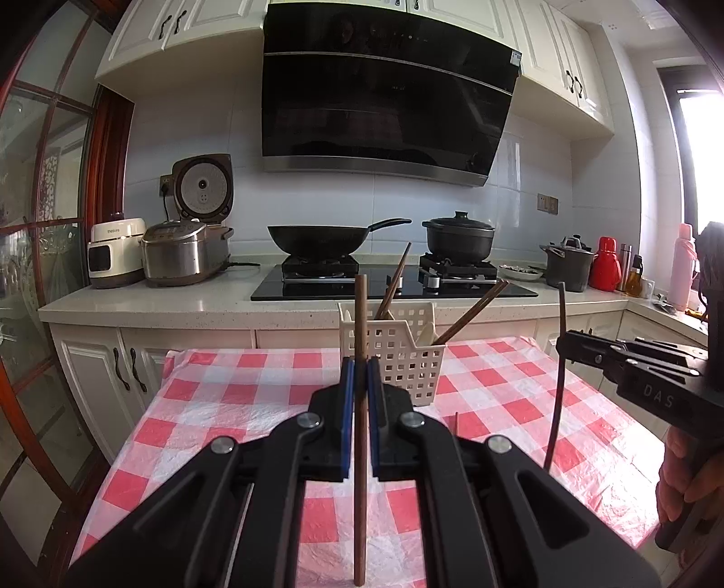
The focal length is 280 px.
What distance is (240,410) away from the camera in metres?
0.37

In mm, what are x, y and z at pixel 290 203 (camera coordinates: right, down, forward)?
(-277, -373, 1038)

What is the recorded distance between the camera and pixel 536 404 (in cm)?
38.4

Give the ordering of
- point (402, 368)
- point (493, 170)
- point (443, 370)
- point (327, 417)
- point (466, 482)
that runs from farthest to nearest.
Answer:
point (493, 170) → point (443, 370) → point (402, 368) → point (327, 417) → point (466, 482)

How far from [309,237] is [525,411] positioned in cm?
62.4

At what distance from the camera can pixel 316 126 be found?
82.0cm

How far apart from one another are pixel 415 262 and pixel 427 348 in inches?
32.06

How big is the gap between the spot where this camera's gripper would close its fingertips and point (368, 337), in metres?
0.23

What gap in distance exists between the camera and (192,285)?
71.4 cm

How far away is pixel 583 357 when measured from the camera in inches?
5.54

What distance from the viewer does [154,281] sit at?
0.66m

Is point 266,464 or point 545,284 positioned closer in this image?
point 266,464

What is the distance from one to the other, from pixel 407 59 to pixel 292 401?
3.325 feet

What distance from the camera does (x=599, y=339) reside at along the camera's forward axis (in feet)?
0.44

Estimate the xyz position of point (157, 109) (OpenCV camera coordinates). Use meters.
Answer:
(-0.924, -0.856, 0.788)

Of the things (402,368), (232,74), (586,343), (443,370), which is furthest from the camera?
(232,74)

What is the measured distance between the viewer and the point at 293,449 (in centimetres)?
6.6

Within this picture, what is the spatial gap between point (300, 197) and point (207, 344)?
0.71m

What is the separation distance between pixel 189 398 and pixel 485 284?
858 millimetres

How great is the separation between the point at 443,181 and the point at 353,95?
504mm

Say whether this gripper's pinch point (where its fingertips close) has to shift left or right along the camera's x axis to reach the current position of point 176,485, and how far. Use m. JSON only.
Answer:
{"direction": "left", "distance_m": 0.048}

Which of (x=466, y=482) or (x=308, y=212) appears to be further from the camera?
(x=308, y=212)

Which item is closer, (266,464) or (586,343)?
(266,464)

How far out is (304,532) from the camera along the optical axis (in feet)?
0.64

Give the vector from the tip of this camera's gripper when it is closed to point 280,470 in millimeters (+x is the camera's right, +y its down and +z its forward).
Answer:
(-20, 9, -72)

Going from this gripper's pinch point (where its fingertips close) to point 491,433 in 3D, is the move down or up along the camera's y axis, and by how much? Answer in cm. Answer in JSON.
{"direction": "down", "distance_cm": 15.8}

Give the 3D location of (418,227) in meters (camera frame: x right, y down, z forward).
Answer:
(0.247, -0.300, 1.151)
